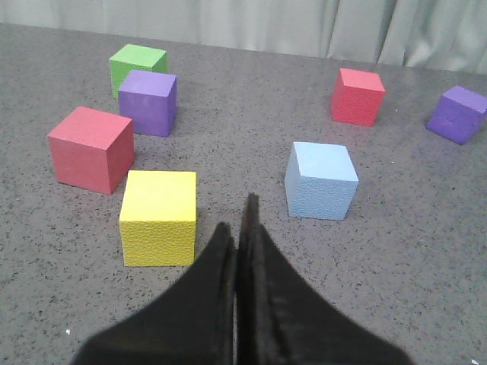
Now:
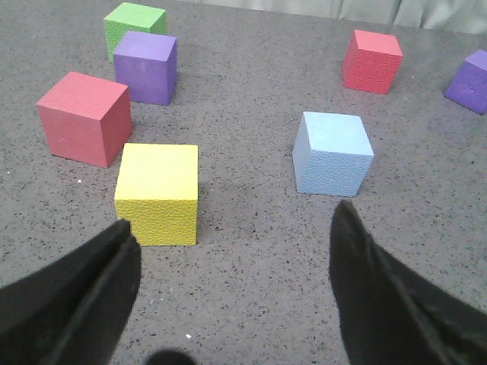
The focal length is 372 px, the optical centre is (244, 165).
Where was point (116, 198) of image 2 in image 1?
[121, 220]
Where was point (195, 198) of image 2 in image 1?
[193, 220]
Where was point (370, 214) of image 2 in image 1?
[357, 236]
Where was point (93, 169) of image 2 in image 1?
[98, 196]
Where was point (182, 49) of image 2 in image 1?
[181, 85]
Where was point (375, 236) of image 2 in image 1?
[362, 257]
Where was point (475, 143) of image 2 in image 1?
[455, 171]
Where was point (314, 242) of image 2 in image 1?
[305, 263]
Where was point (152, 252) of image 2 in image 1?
[152, 272]
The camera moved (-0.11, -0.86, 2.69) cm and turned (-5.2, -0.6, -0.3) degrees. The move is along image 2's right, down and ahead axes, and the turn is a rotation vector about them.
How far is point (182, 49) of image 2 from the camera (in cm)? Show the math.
In image 1: (181, 85)
Lens distortion: small
Without the rotation = (181, 85) rotated by (5.2, 0.6, 0.3) degrees = (184, 49)
Shift in x = 184 - 182 = 2 px, too small to triangulate
Depth ≈ 56.0 cm
